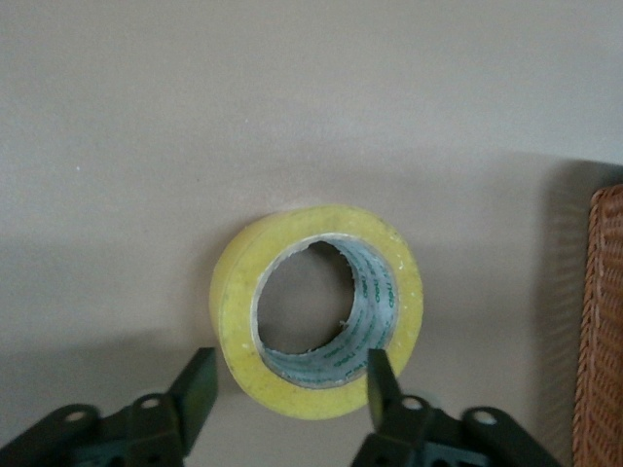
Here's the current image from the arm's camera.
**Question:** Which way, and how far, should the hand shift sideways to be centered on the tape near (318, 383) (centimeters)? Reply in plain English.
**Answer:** The side offset from the fingertips to the tape near (318, 383) works out to 1.2 centimeters right.

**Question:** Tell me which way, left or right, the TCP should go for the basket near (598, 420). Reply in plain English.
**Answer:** To center on the basket near (598, 420), the arm must translate right.

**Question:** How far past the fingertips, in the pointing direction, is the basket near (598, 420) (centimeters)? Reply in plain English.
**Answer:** The forward distance from the fingertips along the gripper's axis to the basket near (598, 420) is 10.4 centimeters.

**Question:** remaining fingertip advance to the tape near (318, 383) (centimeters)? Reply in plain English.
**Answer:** The forward distance from the fingertips along the gripper's axis to the tape near (318, 383) is 2.1 centimeters.

